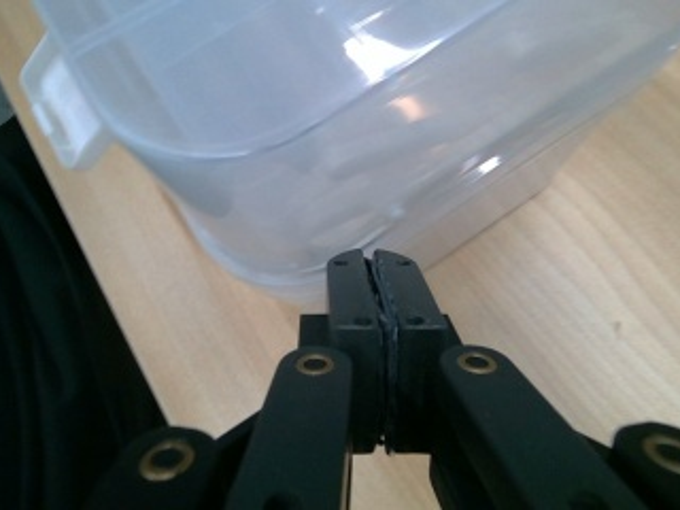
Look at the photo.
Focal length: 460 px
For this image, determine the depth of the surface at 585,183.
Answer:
0.258 m
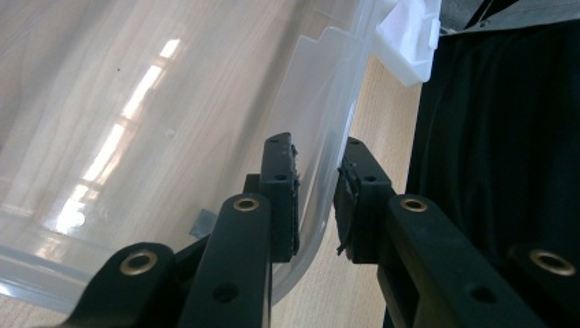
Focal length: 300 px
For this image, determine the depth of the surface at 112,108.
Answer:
0.175 m
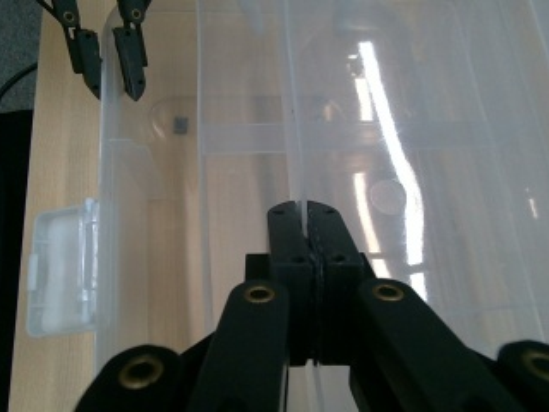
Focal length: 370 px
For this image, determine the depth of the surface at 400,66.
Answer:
0.236 m
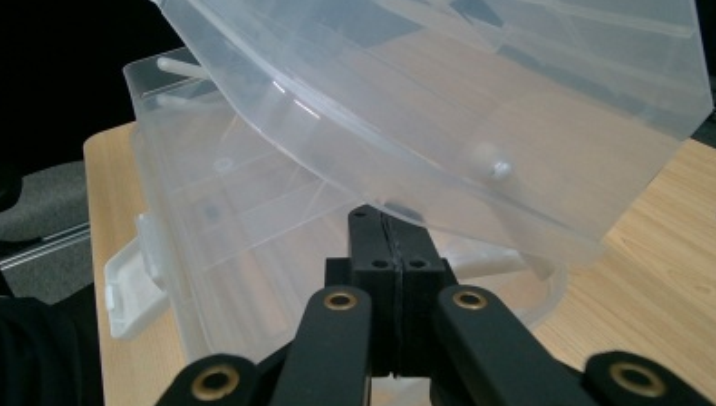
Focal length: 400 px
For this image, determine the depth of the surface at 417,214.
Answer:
0.106 m
